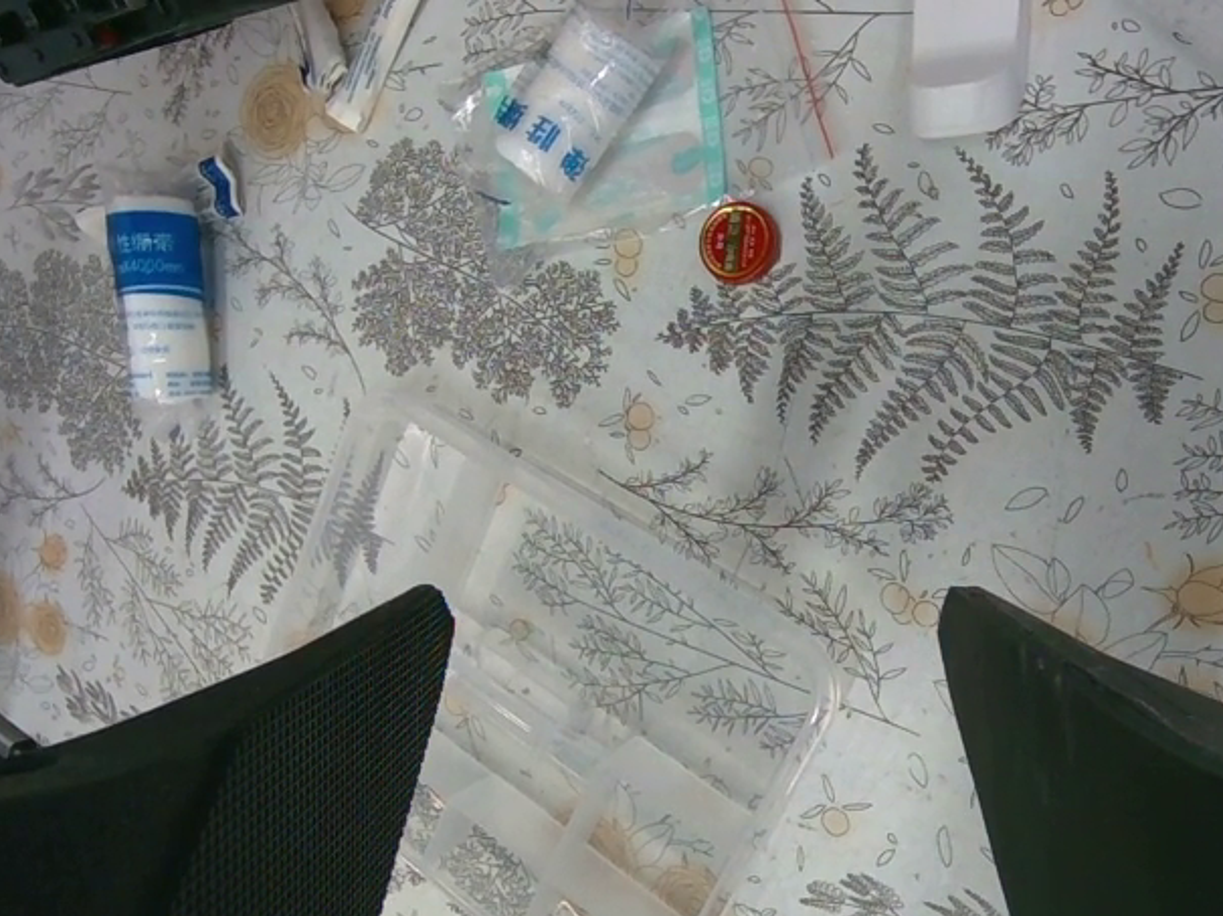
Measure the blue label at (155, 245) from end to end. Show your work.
Actual span ~ 3.3 cm
Edges: (155, 211), (155, 294)
Span in the image = 294 - 211 = 83 px
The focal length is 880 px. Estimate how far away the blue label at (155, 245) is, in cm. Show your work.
Depth = focal length * actual span / span in the image = 880 * 3.3 / 83 = 35.0 cm
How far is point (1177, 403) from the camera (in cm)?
24.2
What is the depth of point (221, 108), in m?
0.374
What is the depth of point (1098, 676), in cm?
10.0
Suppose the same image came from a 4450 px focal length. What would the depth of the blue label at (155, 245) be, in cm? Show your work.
Depth = focal length * actual span / span in the image = 4450 * 3.3 / 83 = 176.9 cm
